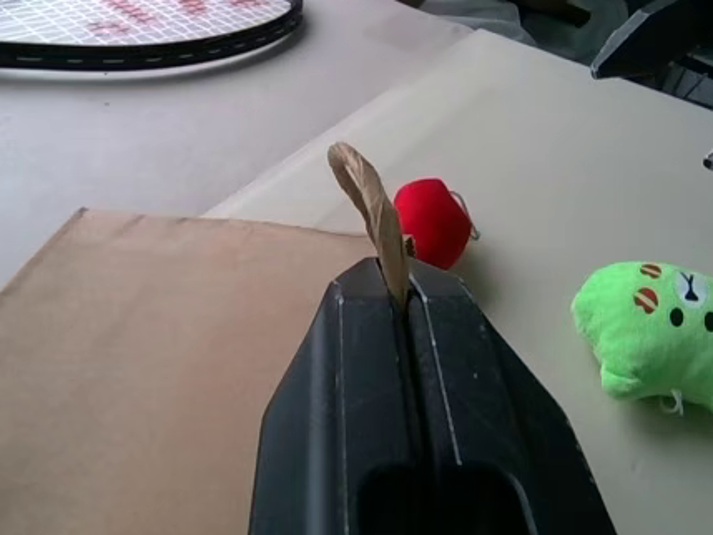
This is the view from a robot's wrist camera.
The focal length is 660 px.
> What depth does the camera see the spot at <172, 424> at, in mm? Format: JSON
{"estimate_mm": 248}
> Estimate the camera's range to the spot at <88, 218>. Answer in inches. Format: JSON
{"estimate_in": 13.1}
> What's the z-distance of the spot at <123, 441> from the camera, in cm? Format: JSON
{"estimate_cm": 23.8}
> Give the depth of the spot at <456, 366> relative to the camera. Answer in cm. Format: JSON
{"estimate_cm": 6.8}
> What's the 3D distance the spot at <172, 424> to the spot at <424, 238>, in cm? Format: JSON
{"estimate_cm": 15.2}
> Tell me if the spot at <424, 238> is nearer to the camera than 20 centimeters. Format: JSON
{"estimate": false}
